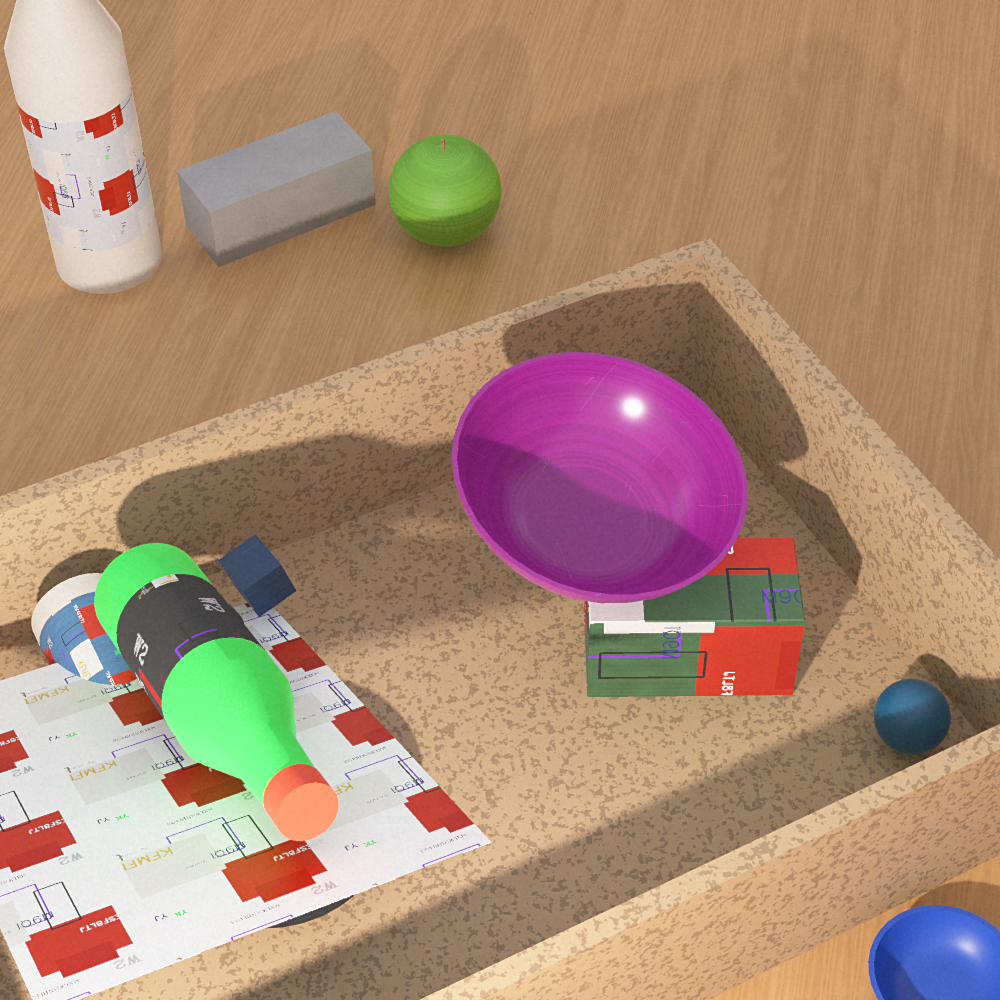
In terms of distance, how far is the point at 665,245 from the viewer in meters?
1.419

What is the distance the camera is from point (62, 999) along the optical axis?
2.693ft

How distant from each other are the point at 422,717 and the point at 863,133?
2.070 ft

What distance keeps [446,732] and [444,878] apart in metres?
0.096

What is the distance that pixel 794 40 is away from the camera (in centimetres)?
158.2

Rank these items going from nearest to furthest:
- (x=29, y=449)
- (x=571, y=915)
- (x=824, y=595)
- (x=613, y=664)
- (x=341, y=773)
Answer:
1. (x=341, y=773)
2. (x=571, y=915)
3. (x=613, y=664)
4. (x=824, y=595)
5. (x=29, y=449)

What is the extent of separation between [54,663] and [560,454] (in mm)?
313

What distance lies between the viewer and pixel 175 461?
1.134m

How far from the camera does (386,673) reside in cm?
116.4

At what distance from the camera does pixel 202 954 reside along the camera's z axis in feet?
3.422

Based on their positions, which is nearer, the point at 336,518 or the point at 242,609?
the point at 242,609

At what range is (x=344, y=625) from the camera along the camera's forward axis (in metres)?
1.188

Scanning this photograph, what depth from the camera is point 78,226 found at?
4.416 ft

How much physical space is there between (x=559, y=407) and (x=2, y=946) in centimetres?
43.1

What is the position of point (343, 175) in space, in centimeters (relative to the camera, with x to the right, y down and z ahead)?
(-11.3, -23.4, 141.6)

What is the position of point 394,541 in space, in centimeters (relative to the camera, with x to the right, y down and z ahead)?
(-6.6, 2.6, 123.2)

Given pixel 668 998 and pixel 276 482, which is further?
pixel 276 482

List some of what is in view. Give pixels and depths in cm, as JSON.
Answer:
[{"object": "bottle", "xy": [212, 682], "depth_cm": 93.6}, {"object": "box", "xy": [705, 631], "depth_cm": 110.4}]
